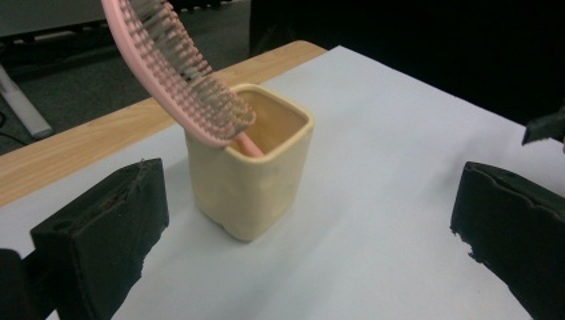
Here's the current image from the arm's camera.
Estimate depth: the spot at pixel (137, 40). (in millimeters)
around 131 mm
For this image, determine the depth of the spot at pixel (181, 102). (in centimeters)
around 15.4 cm
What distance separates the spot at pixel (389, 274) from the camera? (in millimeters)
around 265 mm
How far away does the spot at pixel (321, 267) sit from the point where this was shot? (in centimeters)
around 26.1 cm
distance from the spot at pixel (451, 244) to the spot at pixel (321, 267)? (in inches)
around 5.6 in
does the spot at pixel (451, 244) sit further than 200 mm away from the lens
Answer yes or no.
yes
